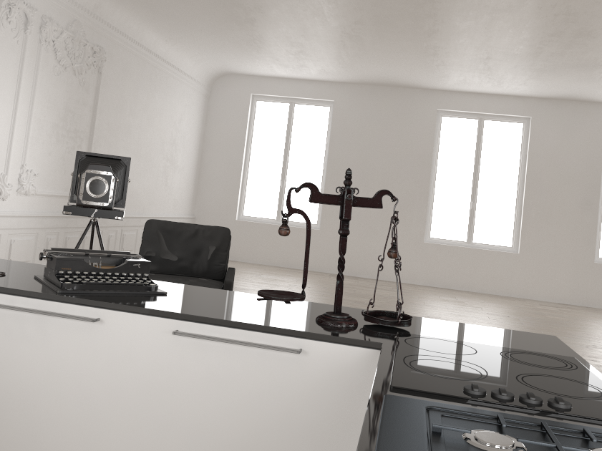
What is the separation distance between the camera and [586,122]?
38.6ft

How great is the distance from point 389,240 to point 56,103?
694 cm

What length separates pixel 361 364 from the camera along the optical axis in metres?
1.78

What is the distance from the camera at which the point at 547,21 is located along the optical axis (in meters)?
7.51

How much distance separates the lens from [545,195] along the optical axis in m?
11.9

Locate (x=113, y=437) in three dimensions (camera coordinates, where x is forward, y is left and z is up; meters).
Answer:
(1.91, 0.54, -0.61)

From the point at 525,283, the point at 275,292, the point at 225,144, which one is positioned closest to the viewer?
the point at 275,292

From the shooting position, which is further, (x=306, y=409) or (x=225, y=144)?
(x=225, y=144)

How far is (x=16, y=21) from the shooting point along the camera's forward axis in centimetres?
673

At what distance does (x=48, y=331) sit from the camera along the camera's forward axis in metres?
1.94

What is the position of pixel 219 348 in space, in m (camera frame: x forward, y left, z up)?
(1.85, 0.23, -0.35)

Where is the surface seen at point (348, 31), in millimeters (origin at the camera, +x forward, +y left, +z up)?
(8908, -681, 2788)

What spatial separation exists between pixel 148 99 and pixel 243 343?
9.07 metres

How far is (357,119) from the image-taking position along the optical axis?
41.1 feet

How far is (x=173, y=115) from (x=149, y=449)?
9994 mm

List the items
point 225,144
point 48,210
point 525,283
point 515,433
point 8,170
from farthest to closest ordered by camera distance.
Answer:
1. point 225,144
2. point 525,283
3. point 48,210
4. point 8,170
5. point 515,433

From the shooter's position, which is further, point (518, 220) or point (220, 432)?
point (518, 220)

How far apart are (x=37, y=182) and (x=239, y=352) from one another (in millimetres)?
6510

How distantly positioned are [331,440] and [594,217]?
37.3 ft

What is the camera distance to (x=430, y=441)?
3.38ft

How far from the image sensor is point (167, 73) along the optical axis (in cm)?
1083

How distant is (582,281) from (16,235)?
965 centimetres

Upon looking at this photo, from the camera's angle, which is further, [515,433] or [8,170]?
[8,170]
